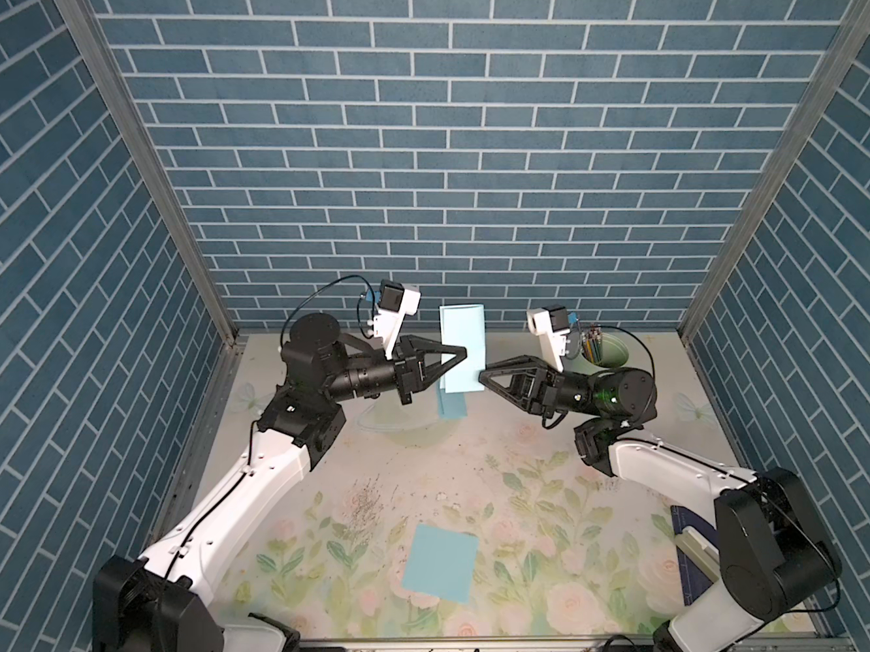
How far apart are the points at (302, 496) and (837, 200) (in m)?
1.088
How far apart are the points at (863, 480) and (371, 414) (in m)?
0.881
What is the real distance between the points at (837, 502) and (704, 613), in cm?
41.9
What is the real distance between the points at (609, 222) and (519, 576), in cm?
74.1
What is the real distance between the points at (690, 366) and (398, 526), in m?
0.812
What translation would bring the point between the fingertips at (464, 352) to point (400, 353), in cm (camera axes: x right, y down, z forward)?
-8.1, 0.3, -5.8
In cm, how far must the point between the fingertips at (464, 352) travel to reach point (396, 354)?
10.5
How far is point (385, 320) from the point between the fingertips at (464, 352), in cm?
12.0
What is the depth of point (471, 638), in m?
0.792
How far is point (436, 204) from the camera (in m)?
0.995
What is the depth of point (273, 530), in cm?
89.8
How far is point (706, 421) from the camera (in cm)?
106.9
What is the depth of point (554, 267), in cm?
111.7
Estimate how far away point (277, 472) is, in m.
0.506
